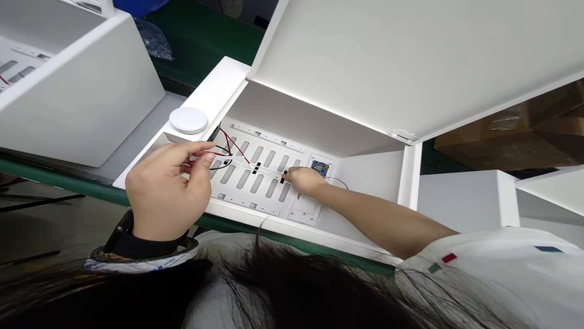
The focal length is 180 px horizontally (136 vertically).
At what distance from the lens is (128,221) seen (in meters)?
0.156

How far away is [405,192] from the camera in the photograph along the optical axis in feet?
1.185

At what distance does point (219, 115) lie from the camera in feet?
0.818

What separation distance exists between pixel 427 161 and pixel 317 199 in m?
0.639

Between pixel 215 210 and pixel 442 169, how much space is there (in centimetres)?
90.7

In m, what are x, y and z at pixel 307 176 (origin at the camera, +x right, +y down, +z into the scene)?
(0.033, 0.037, 0.445)

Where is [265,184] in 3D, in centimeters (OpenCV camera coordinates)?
(-7.6, 7.3, 51.1)

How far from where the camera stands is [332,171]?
0.601 metres

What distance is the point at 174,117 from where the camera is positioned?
204mm

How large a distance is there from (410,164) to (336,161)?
9.60 inches

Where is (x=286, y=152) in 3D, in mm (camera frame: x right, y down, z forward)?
(-18, -49, 552)

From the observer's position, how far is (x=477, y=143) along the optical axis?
0.738 meters

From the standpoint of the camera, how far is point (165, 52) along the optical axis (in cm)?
45.3

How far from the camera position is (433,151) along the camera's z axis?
2.675 feet

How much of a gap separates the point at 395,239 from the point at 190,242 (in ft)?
0.802

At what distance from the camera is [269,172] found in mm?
522

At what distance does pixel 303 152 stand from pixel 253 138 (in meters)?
0.164
